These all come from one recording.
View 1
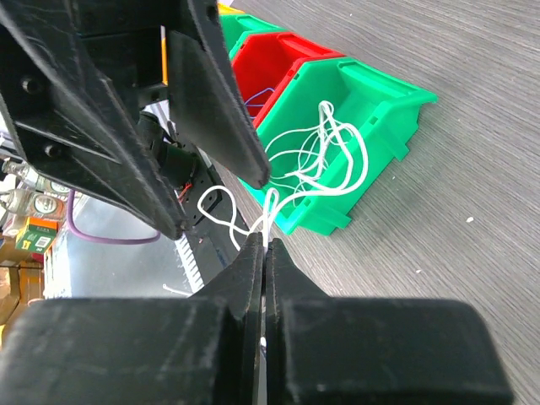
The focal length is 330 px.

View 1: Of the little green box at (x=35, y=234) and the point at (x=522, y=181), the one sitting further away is the little green box at (x=35, y=234).
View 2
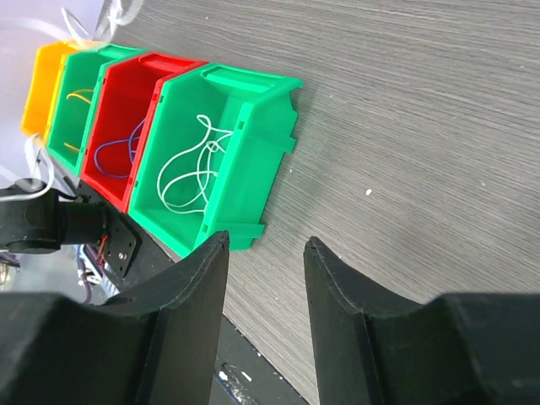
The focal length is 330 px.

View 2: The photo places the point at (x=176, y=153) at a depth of 34.7 cm.
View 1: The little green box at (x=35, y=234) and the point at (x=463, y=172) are 94.0 cm apart.
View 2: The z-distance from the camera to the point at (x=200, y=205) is 37.5 cm.
